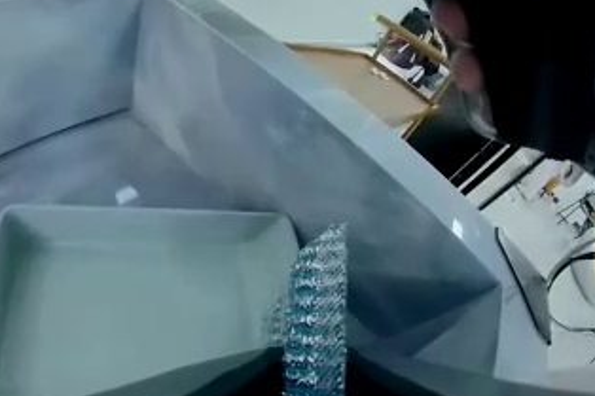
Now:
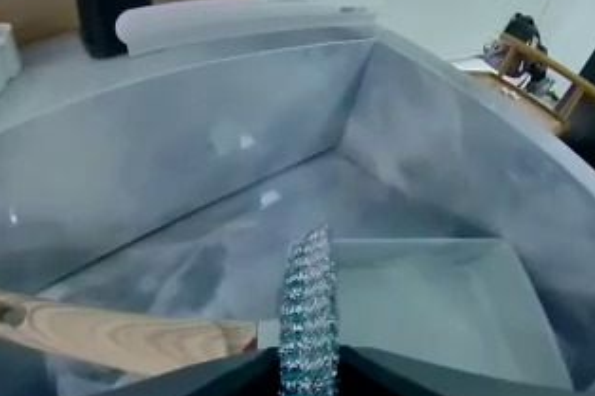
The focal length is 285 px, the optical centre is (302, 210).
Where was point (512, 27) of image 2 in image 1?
[408, 20]
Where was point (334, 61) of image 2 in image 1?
[84, 10]
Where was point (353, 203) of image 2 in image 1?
[122, 169]
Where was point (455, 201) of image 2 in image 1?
[227, 165]
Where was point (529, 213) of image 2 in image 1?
[295, 175]
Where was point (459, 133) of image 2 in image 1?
[217, 84]
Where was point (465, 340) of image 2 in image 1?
[217, 325]
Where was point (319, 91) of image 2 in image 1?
[74, 44]
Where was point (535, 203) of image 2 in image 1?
[298, 163]
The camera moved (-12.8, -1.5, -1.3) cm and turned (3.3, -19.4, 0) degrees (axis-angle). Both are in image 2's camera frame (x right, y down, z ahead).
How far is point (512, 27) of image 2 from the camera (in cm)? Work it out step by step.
Same point in image 1: (408, 20)
Lens distortion: too large to triangulate
Depth ≈ 162.3 cm
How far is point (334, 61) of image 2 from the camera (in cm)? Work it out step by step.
Same point in image 1: (84, 10)
Lens distortion: too large to triangulate
Depth ≈ 22.7 cm
